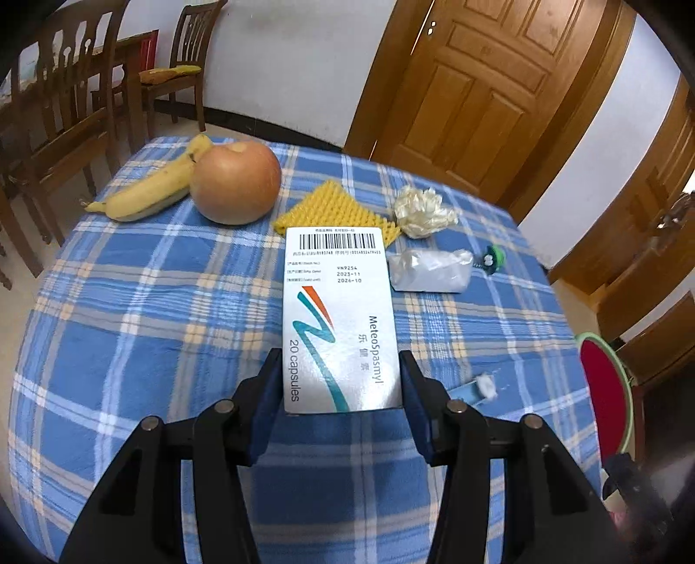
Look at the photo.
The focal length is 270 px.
**depth from camera for the point at [455, 83]**
0.963 meters

**Work out how far the point at [284, 353] is from the camera's viewpoint.**
0.105 meters

**what is distance of the point at [243, 324] to the camera**
0.155 meters

**If I'm looking through this camera, how far away is the point at [300, 199]?**
0.239 meters

**Which is nearer in depth, the point at [388, 460] or the point at [166, 253]?**
the point at [388, 460]

**Distance of the point at [204, 87] from the lens?**
1.178 meters

